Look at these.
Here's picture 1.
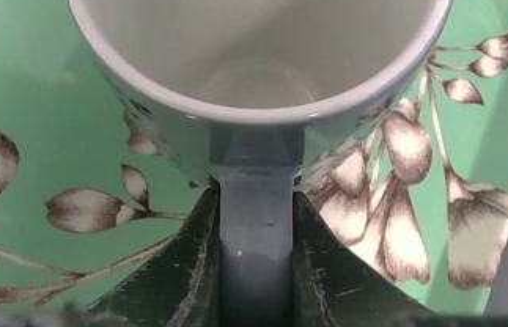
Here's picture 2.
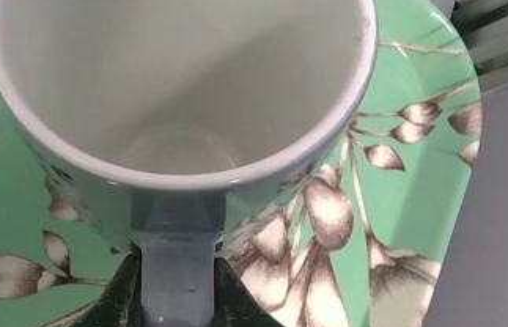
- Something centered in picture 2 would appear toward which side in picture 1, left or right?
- right
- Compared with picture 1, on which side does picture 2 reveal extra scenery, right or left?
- right
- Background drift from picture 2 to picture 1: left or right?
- right
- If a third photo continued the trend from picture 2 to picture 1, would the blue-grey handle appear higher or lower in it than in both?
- higher
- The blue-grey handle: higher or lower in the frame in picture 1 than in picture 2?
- higher
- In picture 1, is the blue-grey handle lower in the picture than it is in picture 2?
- no
